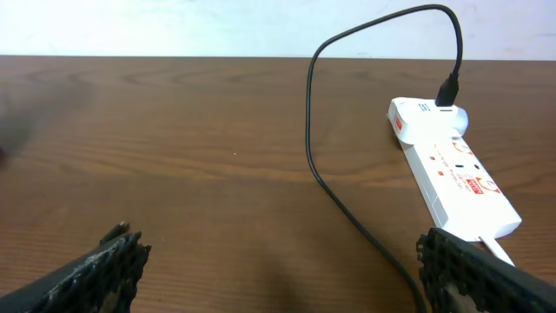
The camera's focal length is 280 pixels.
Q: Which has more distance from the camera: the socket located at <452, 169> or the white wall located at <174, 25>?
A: The white wall
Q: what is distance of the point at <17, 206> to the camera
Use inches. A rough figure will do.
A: 11 in
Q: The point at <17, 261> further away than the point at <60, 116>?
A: No
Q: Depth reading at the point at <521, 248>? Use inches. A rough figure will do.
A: 9 in
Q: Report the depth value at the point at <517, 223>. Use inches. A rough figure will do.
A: 9 in
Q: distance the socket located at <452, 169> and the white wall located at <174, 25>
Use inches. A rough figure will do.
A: 21 in
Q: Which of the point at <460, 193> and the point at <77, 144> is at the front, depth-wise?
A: The point at <460, 193>
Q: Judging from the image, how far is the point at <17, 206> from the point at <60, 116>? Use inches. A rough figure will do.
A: 7 in
